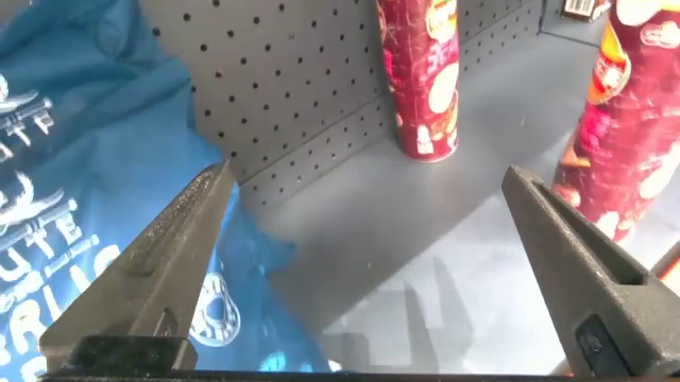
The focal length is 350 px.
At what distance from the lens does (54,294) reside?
0.511ft

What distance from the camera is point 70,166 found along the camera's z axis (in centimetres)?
16.1

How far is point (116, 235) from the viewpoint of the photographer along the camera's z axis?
0.547 ft

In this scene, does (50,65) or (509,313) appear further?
(509,313)

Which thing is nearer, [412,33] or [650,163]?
[650,163]

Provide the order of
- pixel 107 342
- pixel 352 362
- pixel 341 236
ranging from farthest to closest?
pixel 341 236 → pixel 352 362 → pixel 107 342

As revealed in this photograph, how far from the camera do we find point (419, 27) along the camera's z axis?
0.935 feet

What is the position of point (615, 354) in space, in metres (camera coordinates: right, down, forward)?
(0.059, 0.034, 0.073)

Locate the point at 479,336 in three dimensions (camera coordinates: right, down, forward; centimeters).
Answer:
(10.9, 11.2, 26.7)

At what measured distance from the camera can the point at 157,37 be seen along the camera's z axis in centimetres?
22.8

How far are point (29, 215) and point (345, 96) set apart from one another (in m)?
0.276

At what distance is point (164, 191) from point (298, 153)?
0.609 ft

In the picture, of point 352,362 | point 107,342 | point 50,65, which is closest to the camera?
point 107,342

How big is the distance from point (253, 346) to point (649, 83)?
0.800 feet

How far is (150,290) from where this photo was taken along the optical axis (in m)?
0.075

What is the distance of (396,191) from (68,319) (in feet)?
1.081

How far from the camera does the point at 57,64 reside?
179 mm

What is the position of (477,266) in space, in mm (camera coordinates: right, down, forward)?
(122, 65, 304)

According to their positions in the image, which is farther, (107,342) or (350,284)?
(350,284)

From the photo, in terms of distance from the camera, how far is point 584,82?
1.428 feet

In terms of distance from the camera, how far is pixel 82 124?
167 millimetres

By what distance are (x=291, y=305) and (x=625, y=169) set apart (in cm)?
27.0

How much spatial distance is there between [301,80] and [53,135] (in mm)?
198
